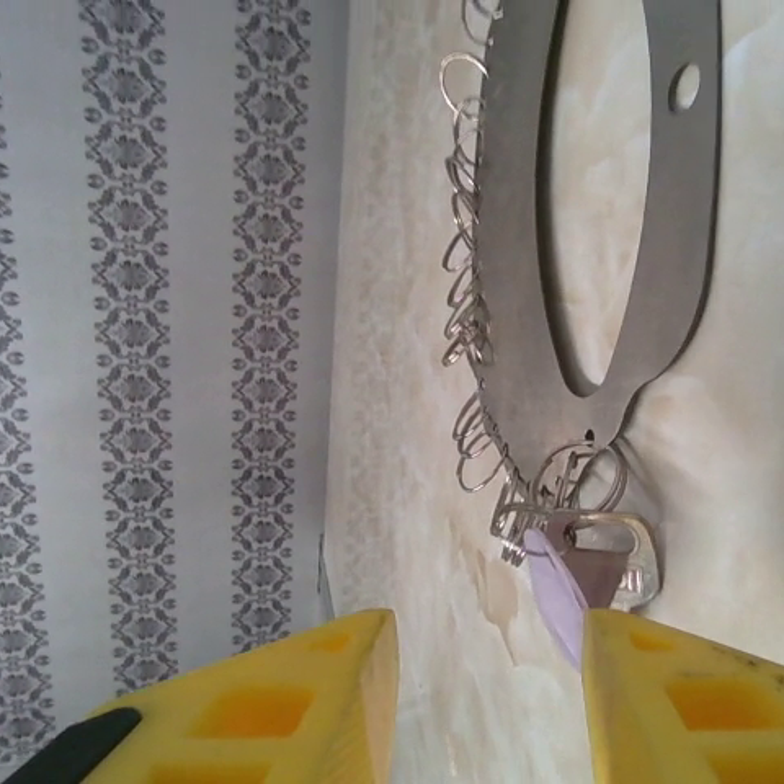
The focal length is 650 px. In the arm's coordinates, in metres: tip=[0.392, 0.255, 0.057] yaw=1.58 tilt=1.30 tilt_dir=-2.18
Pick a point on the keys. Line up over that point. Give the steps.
Keys: at (598, 572)
Spot straight below the gripper: (738, 619)
Gap right in the picture ≈ -0.026 m
Gap up in the picture ≈ 0.005 m
Picture right, in the arm's axes = (cos(yaw), sin(yaw)) = (cos(1.58), sin(1.58)) = (-0.009, 1.000)
Picture up, in the arm's axes = (-sin(yaw), cos(yaw)) = (-1.000, -0.009)
Move = gap right × picture right + gap up × picture up = -0.026 × (-0.009, 1.000) + 0.005 × (-1.000, -0.009) = (-0.005, -0.026) m
Target = tip + move = (0.392, 0.255) + (-0.005, -0.026) = (0.387, 0.229) m
Length of the move = √((-0.005)² + (-0.026)²) = 0.026 m
Already lined up (within 0.02 m)? 0.026 ≥ 0.02, so no
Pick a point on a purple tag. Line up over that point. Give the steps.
Purple tag: at (556, 575)
Spot straight below the gripper: (738, 619)
Gap right in the picture ≈ -0.033 m
Gap up in the picture ≈ 0.004 m
Picture right, in the arm's axes = (cos(yaw), sin(yaw)) = (cos(1.58), sin(1.58)) = (-0.009, 1.000)
Picture up, in the arm's axes = (-sin(yaw), cos(yaw)) = (-1.000, -0.009)
Move = gap right × picture right + gap up × picture up = -0.033 × (-0.009, 1.000) + 0.004 × (-1.000, -0.009) = (-0.004, -0.033) m
Target = tip + move = (0.392, 0.255) + (-0.004, -0.033) = (0.388, 0.222) m
Length of the move = √((-0.004)² + (-0.033)²) = 0.033 m
Already lined up (within 0.02 m)? 0.033 ≥ 0.02, so no
